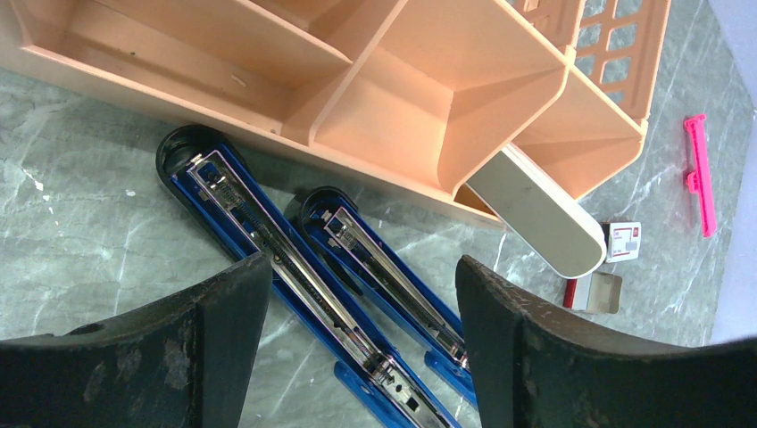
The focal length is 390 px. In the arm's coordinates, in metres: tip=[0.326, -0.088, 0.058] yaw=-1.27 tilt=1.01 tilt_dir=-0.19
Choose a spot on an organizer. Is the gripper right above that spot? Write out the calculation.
Organizer: pixel (385, 89)
Spot straight below the gripper: (319, 251)
Offset right in the picture ≈ 0.028 m
Offset up in the picture ≈ 0.075 m
Picture right, in the arm's axes = (cos(yaw), sin(yaw)) = (cos(-1.27), sin(-1.27)) = (0.296, -0.955)
Picture up, in the arm's axes = (-sin(yaw), cos(yaw)) = (0.955, 0.296)
Move = offset right * picture right + offset up * picture up = 0.028 * (0.296, -0.955) + 0.075 * (0.955, 0.296) = (0.080, -0.005) m
Target = tip + move = (0.326, -0.088) + (0.080, -0.005) = (0.406, -0.093) m
Length of the move = sqrt(0.080^2 + (-0.005)^2) = 0.080 m
Lined up (within 0.02 m)? 0.080 >= 0.02, so no
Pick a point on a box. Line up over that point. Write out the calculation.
Box: pixel (621, 232)
Spot straight below the gripper: (319, 251)
Offset right in the picture ≈ 0.328 m
Offset up in the picture ≈ -0.005 m (measured parallel to the ground, though from here the point appears above the landing spot)
Picture right, in the arm's axes = (cos(yaw), sin(yaw)) = (cos(-1.27), sin(-1.27)) = (0.296, -0.955)
Picture up, in the arm's axes = (-sin(yaw), cos(yaw)) = (0.955, 0.296)
Move = offset right * picture right + offset up * picture up = 0.328 * (0.296, -0.955) + (-0.005) * (0.955, 0.296) = (0.092, -0.315) m
Target = tip + move = (0.326, -0.088) + (0.092, -0.315) = (0.418, -0.403) m
Length of the move = sqrt(0.092^2 + (-0.315)^2) = 0.328 m
Lined up before the move (within 0.02 m)? 0.328 >= 0.02, so no
